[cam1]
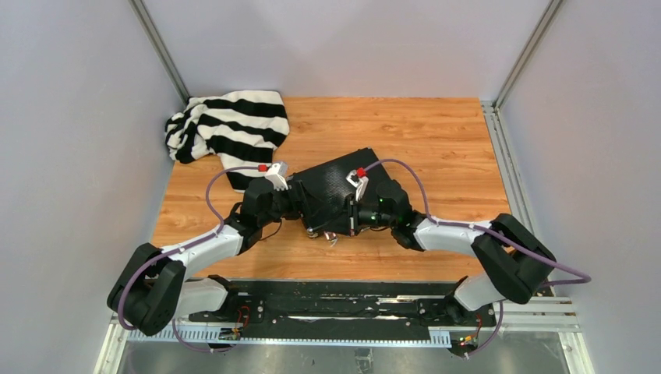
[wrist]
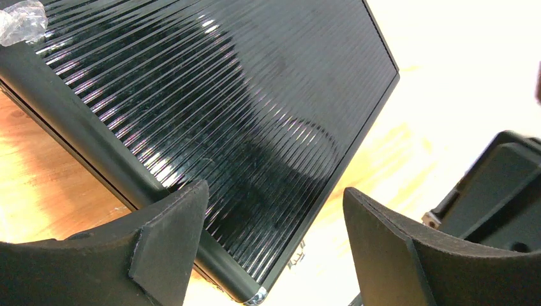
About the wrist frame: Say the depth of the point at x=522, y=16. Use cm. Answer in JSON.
{"value_cm": 53.6}

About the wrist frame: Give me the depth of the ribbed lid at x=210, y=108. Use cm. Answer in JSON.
{"value_cm": 16.2}

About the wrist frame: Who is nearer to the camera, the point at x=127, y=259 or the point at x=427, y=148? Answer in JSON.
{"value": "point at x=127, y=259"}

